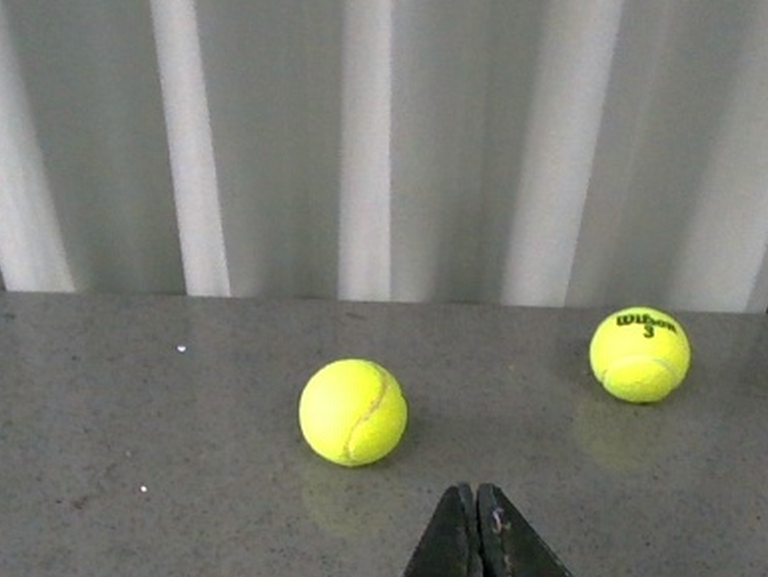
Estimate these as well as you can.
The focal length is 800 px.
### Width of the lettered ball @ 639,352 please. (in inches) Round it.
3 inches

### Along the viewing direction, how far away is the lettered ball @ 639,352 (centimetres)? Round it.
55 centimetres

